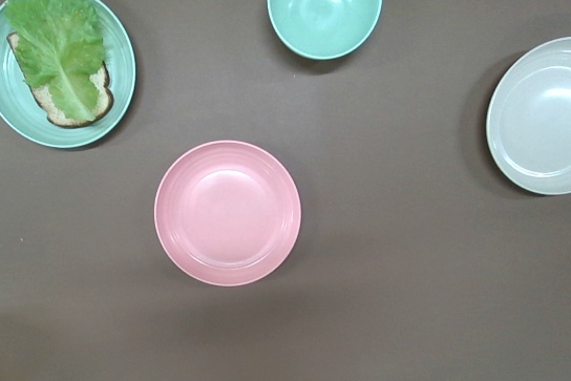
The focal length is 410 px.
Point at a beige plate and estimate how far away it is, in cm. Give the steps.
Location: (537, 118)
Edges: (528, 51), (528, 190)
Size in pixels = 190 - 51 = 139 px
Actual size ≈ 17.4 cm
Depth = focal length × actual size / size in pixels = 410 × 17.4 / 139 = 51.3 cm
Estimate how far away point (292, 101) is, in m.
0.545
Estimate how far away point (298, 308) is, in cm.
59.3
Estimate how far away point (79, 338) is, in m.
0.609
